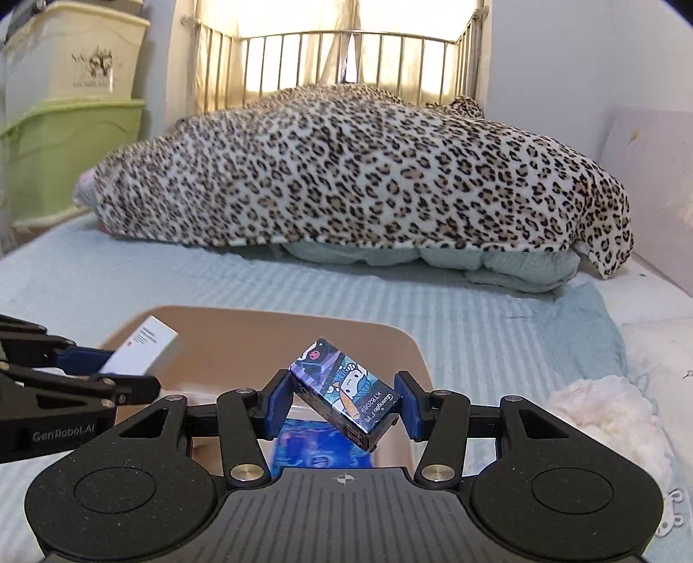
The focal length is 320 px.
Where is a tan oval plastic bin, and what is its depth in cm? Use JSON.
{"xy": [232, 348], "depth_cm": 34.1}
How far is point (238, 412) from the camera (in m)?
0.084
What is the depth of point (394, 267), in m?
0.725
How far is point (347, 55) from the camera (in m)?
1.534
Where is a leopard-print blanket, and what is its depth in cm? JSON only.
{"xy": [352, 165], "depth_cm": 58.8}
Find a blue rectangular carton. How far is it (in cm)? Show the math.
Location: (342, 392)
Endpoints: (299, 357), (388, 428)
Apparent span = √((388 − 299)² + (428 − 357)²) = 114 px
Actual span ≈ 4.6 cm
Depth = focal length × actual span / apparent span = 320 × 4.6 / 114 = 12.9 cm
